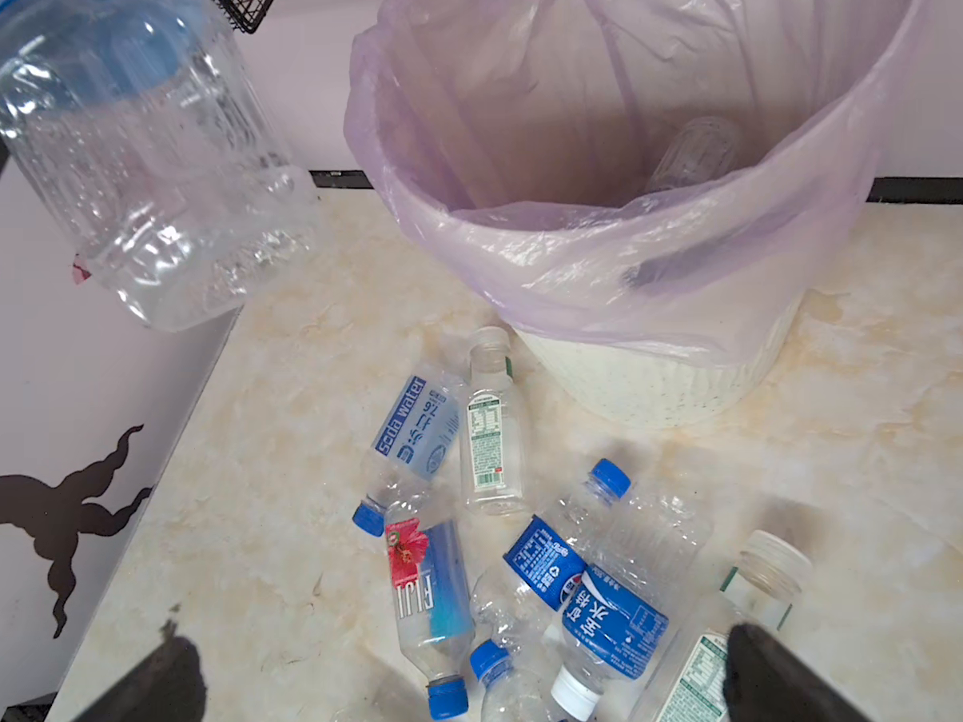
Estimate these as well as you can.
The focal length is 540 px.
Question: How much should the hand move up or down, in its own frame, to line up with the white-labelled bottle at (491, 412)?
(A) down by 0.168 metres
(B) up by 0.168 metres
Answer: (A)

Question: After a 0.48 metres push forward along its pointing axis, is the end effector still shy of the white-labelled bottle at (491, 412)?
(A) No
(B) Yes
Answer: (A)

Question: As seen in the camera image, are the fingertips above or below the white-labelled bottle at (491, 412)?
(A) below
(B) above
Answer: (A)

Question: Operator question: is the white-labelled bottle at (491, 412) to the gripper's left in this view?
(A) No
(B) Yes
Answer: (A)

